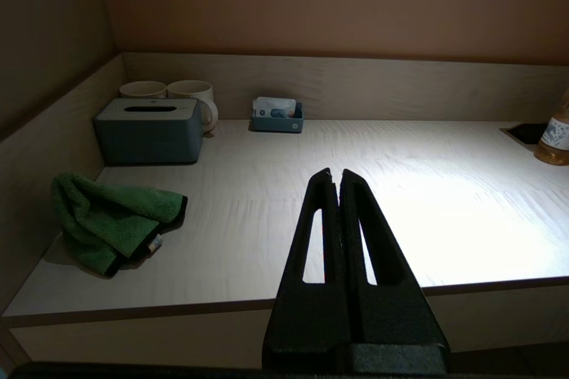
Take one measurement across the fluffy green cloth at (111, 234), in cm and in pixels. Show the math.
True span ≈ 10.8 cm
Opposite edges: (104, 275), (120, 186)
Span in pixels = sqrt((120 - 104)^2 + (275 - 186)^2) = 90 px
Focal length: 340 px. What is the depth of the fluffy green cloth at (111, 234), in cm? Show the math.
Depth = focal length * true span / span in pixels = 340 * 10.8 / 90 = 40.8 cm
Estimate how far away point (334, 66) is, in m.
0.771
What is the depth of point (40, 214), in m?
0.424
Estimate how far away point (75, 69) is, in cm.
53.9
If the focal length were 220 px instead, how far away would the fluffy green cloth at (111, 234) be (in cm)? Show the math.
Depth = focal length * true span / span in pixels = 220 * 10.8 / 90 = 26.4 cm
